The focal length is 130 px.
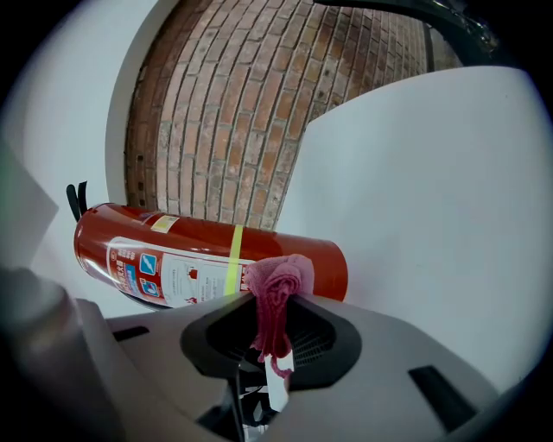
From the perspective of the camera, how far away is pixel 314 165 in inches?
11.97

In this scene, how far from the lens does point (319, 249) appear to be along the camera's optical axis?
0.171m

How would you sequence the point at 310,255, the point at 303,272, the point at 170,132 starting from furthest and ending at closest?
the point at 170,132, the point at 310,255, the point at 303,272

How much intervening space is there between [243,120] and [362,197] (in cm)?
44.6

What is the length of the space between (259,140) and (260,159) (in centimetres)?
6.7

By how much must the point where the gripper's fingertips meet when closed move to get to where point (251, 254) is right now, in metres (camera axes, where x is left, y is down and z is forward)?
(0.016, -0.025, 0.030)

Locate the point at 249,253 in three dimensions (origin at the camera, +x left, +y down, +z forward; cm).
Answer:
(2.4, 2.7, 13.6)

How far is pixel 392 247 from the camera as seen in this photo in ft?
0.353

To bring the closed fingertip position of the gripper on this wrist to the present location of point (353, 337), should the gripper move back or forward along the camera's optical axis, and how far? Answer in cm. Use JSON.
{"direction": "back", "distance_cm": 6.4}

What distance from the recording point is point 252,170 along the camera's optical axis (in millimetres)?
454

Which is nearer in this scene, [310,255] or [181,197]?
[310,255]

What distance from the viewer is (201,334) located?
45 mm

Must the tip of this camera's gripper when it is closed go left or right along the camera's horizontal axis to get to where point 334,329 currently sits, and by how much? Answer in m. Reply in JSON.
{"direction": "right", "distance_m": 0.037}

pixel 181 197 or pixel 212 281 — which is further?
pixel 181 197

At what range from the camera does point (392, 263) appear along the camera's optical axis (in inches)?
4.10

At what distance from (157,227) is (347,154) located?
0.972 feet

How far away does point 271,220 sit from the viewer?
56.1 centimetres

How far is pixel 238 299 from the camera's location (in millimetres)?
85

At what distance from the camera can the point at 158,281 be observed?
4.08 inches

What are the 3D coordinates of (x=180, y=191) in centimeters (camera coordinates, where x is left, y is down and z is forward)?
(37.1, -15.0, 45.4)

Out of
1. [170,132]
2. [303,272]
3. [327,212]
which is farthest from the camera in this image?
[170,132]

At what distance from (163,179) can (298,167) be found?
0.528 metres

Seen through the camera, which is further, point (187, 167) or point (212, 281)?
point (187, 167)

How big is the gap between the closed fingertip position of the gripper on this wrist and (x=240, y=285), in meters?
0.030

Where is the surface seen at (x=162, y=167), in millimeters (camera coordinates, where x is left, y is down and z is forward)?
(430, -238, 398)

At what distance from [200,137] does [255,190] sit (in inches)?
11.14

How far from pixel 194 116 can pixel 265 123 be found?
252mm
